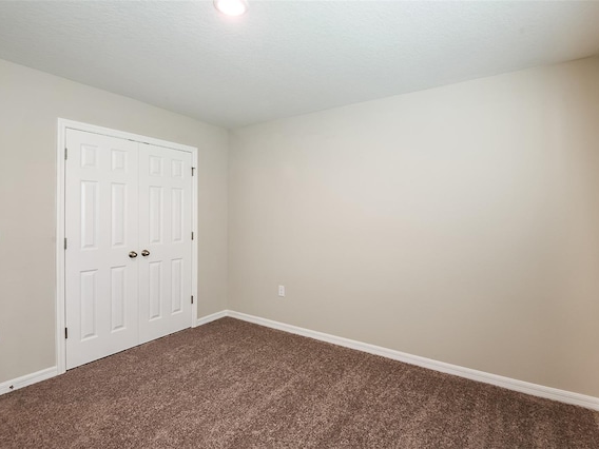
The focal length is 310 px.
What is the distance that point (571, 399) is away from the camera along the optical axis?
7.00 feet

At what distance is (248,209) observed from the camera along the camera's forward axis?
3.96 metres

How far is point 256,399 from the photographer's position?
2242 mm

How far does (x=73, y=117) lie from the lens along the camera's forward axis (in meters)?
2.73

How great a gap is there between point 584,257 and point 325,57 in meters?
2.31

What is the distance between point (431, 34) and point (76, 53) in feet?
7.97

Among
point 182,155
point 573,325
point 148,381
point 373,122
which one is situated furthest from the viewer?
point 182,155

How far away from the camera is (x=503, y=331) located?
2.38 metres

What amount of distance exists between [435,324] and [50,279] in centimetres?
328

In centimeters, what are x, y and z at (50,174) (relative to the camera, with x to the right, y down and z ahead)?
(-205, -41, 260)

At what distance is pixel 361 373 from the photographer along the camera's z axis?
8.58ft

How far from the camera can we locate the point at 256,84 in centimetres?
270

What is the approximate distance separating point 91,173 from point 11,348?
150cm

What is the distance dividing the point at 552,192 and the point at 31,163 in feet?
13.1

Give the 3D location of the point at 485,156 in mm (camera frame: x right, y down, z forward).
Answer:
(1496, -547, 2428)

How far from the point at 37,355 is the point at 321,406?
2.31 meters

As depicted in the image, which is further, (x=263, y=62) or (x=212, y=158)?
(x=212, y=158)

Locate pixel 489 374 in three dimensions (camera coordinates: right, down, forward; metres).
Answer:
(1.53, 1.20, 2.42)

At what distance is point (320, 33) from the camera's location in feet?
6.31

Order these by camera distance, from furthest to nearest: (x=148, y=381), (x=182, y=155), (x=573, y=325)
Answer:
(x=182, y=155), (x=148, y=381), (x=573, y=325)

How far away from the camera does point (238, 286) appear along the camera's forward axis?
13.3 ft

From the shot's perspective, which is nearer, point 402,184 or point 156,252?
point 402,184
